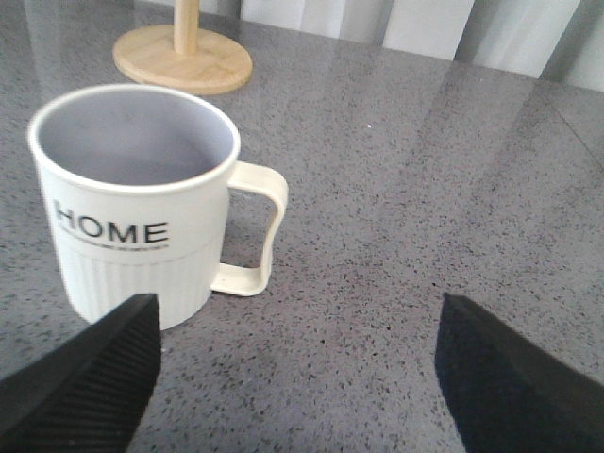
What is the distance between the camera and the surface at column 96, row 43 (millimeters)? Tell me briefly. Estimated at 464 mm.
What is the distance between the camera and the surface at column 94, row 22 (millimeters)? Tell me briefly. Estimated at 501 mm.
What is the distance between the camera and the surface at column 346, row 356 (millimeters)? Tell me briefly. Estimated at 249 mm.
